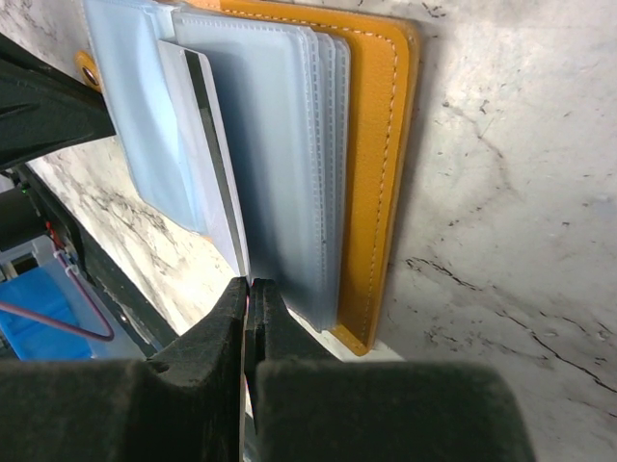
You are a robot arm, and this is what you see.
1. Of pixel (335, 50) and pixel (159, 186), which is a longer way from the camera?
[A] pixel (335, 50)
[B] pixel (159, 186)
B
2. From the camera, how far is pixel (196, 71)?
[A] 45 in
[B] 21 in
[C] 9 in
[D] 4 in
D
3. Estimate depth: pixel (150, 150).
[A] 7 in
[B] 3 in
A
